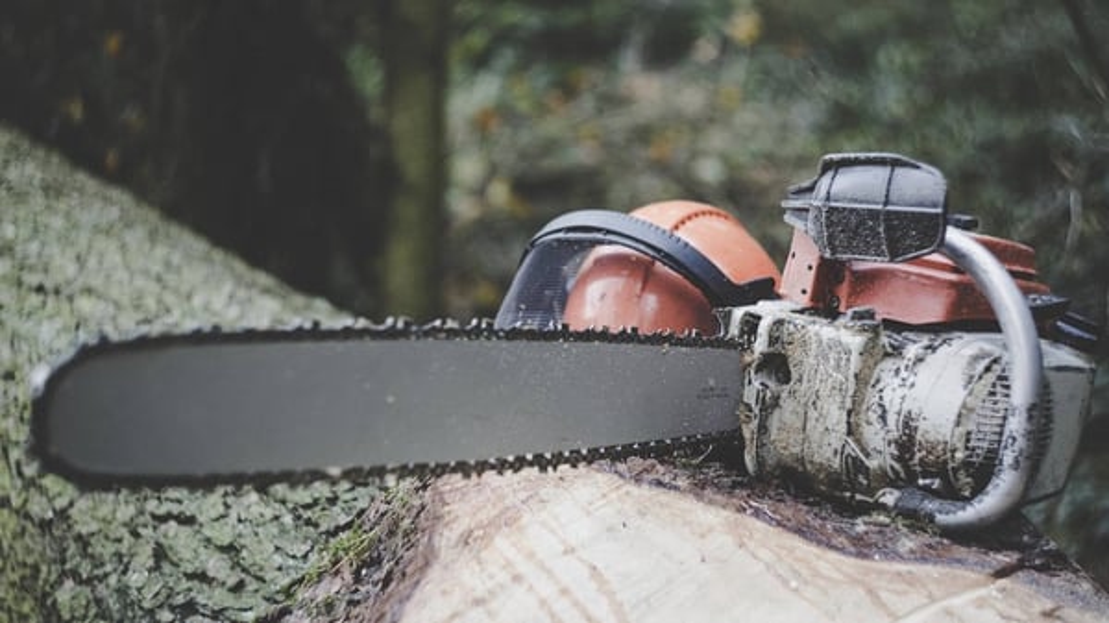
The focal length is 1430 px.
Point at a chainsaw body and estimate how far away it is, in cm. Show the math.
Location: (897, 405)
Edges: (745, 387), (1082, 427)
Apparent size = √((1082 - 745)² + (427 - 387)²) = 339 px
Real size ≈ 24.2 cm
Distance = focal length × real size / apparent size = 1430 × 24.2 / 339 = 102.1 cm
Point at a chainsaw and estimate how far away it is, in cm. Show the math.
Location: (645, 361)
Edges: (39, 405), (1096, 331)
Apparent size = √((1096 - 39)² + (405 - 331)²) = 1060 px
Real size ≈ 74.8 cm
Distance = focal length × real size / apparent size = 1430 × 74.8 / 1060 = 100.9 cm
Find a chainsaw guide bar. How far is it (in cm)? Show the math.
Location: (377, 403)
Edges: (34, 420), (738, 387)
Apparent size = √((738 - 34)² + (420 - 387)²) = 705 px
Real size ≈ 46.2 cm
Distance = focal length × real size / apparent size = 1430 × 46.2 / 705 = 93.7 cm
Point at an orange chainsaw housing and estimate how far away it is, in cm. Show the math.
Location: (901, 283)
Edges: (782, 281), (1047, 287)
Apparent size = √((1047 - 782)² + (287 - 281)²) = 265 px
Real size ≈ 19.7 cm
Distance = focal length × real size / apparent size = 1430 × 19.7 / 265 = 106.3 cm
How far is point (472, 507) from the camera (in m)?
1.01
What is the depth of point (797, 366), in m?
1.04
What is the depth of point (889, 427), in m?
1.01
